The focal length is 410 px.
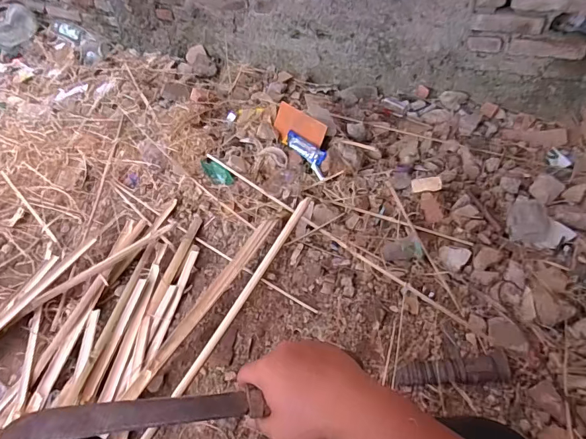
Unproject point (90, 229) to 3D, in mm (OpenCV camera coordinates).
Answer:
(-545, 28, 1100)

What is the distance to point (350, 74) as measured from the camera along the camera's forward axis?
152.0cm

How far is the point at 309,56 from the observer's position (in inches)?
59.79

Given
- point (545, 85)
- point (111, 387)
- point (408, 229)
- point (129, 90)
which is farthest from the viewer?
point (129, 90)

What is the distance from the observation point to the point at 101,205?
115.9 centimetres

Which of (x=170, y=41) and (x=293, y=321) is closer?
(x=293, y=321)

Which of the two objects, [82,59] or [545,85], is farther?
[82,59]

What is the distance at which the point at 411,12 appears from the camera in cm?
131.3

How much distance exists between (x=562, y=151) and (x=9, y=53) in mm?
2152

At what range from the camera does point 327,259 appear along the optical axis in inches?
40.93

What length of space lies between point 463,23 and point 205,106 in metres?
0.87

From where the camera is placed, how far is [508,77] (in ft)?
4.46

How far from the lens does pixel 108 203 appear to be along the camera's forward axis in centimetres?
116.4

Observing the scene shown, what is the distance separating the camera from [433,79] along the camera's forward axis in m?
1.42

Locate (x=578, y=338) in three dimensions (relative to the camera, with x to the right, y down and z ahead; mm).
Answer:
(584, 243, 837)

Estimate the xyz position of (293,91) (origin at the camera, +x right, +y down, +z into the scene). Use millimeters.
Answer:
(4, -472, 1507)

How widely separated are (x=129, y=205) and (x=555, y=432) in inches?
43.64

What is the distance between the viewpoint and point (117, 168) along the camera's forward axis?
1213 mm

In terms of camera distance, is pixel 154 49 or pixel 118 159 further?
pixel 154 49

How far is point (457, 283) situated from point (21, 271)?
1.09 meters

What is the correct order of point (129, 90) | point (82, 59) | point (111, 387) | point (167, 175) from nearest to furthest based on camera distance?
point (111, 387) → point (167, 175) → point (129, 90) → point (82, 59)

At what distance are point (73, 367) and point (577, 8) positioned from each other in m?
1.62

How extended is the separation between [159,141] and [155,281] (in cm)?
49.4
